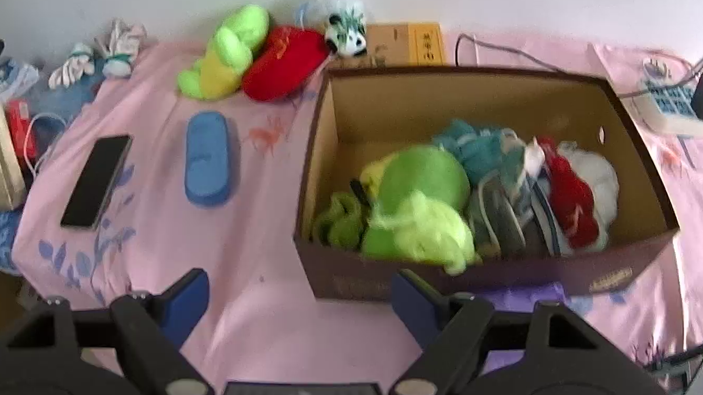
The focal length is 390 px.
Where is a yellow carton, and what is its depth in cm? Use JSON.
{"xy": [411, 44], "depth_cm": 55.8}
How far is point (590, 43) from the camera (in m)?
0.51
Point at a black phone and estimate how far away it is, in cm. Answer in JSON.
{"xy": [97, 180], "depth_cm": 50.7}
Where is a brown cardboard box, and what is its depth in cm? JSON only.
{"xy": [464, 283], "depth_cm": 25.2}
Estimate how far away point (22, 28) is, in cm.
70.3
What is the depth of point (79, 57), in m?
0.67
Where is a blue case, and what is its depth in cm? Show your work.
Location: (207, 165)
Endpoints: (185, 158), (230, 158)
Size in the image = 230 - 185 = 45 px
Actual size: about 5.6 cm
Distance = focal length * actual size / size in the image = 390 * 5.6 / 45 = 48.5 cm
